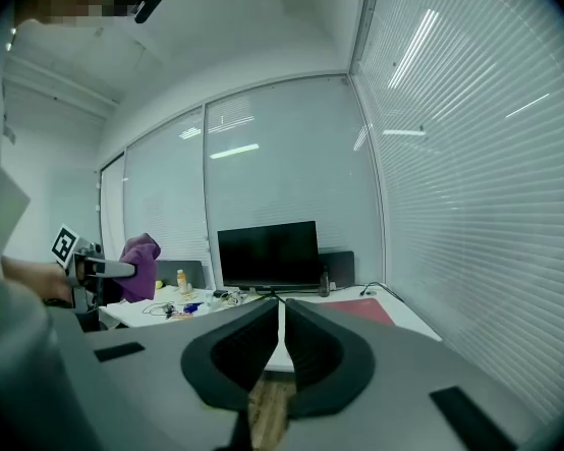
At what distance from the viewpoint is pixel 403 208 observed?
68.6 centimetres

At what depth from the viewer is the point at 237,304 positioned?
82.6cm

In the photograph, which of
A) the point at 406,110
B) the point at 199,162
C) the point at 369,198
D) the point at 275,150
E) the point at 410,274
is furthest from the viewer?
the point at 199,162

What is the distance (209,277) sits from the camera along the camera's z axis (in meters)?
1.104

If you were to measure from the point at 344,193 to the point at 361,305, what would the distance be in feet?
2.171

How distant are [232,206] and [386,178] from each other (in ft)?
3.387

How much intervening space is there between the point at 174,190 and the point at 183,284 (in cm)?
77.8

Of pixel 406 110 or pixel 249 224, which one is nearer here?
pixel 406 110

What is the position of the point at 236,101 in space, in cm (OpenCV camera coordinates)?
(-37.1, -101.5, 104.1)

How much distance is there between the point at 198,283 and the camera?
1103 mm

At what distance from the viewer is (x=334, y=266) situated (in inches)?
35.24

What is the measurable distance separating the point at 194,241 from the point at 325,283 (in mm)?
1000

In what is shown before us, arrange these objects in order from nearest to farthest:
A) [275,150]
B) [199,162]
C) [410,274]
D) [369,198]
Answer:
[410,274], [369,198], [275,150], [199,162]

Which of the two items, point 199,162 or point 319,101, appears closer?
point 319,101

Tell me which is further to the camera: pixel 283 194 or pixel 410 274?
pixel 283 194

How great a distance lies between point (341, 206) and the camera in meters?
0.939

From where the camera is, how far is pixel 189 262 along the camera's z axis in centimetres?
110.3

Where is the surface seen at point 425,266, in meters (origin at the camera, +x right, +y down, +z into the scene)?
(0.638, 0.180, 0.528)

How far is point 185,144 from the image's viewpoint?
3.712 ft

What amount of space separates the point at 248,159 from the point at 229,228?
51.0 centimetres

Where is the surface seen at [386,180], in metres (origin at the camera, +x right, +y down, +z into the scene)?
(0.645, -0.280, 0.831)

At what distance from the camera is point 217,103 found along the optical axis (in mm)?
1072

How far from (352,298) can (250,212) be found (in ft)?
2.727
